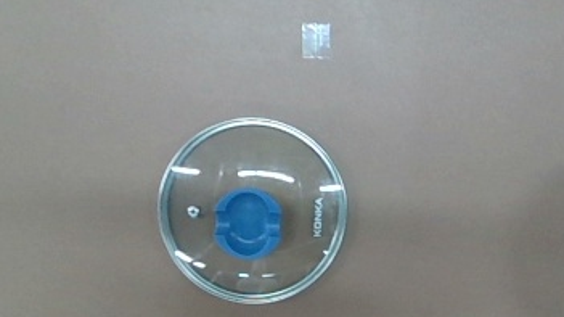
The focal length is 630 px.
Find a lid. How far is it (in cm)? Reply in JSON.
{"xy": [251, 193], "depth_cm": 51.6}
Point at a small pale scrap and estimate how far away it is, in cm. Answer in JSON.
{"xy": [315, 32], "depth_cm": 55.0}
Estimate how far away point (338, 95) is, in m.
0.558
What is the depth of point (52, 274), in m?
0.582
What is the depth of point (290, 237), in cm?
57.7
